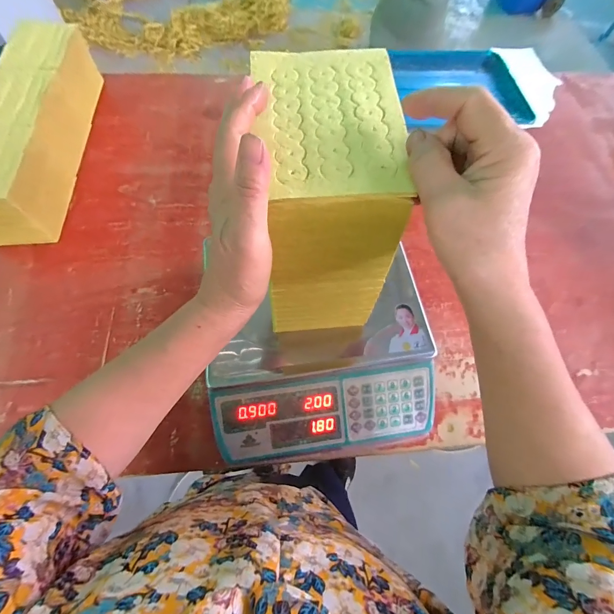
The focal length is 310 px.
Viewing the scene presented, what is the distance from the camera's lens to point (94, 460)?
0.23 metres

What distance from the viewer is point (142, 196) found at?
63.5 centimetres

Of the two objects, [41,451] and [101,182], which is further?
[101,182]

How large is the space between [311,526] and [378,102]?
1.177 ft

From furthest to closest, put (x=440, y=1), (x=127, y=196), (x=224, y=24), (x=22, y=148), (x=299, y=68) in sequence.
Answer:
(x=224, y=24) → (x=440, y=1) → (x=127, y=196) → (x=22, y=148) → (x=299, y=68)

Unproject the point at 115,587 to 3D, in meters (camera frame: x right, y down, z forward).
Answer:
(-0.114, 0.166, 0.184)

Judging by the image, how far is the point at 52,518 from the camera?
0.721ft

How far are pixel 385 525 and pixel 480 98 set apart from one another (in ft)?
4.50

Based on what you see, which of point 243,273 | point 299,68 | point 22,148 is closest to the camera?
point 243,273

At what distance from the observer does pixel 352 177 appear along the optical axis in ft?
0.70

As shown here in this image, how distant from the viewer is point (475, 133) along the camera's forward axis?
0.604 ft

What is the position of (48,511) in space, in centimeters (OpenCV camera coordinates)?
(-18.5, 14.7, 22.3)

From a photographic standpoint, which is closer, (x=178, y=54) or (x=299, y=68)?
(x=299, y=68)

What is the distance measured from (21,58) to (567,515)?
3.377 ft

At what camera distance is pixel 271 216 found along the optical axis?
0.22 meters

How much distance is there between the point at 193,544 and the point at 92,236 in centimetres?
57.3

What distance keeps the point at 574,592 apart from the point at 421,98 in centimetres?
33.4

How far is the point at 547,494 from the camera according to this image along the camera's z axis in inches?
9.09

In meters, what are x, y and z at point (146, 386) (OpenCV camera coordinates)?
(-0.118, 0.059, 0.229)

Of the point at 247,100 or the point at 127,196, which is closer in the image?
the point at 247,100

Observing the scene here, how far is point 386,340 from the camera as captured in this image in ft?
1.34

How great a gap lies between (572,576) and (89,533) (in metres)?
0.35

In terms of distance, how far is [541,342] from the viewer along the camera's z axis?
0.669 ft
